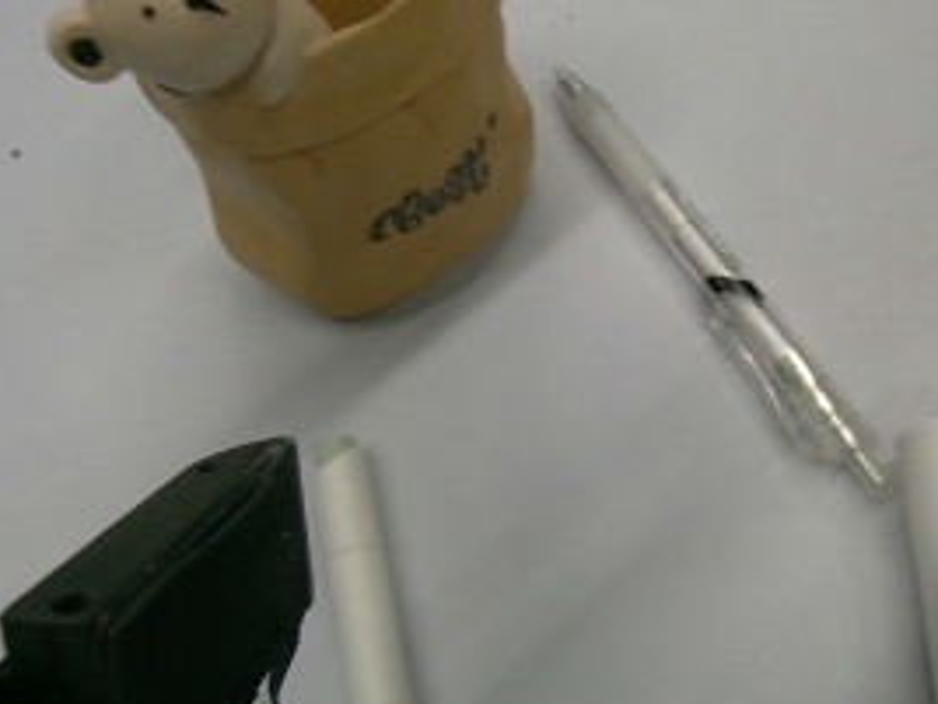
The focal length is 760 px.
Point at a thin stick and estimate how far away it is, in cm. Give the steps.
Position in the image: (379, 667)
Endpoints: (339, 647), (405, 635)
Apparent size = √((405 − 339)² + (647 − 635)²) = 67 px
Actual size ≈ 1.4 cm
Distance from the camera = focal length × actual size ÷ apparent size = 760 × 1.4 ÷ 67 = 15.9 cm
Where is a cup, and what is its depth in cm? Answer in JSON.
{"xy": [355, 159], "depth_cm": 15.3}
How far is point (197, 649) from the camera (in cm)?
6.8
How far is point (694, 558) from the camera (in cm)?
17.2
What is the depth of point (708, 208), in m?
0.208
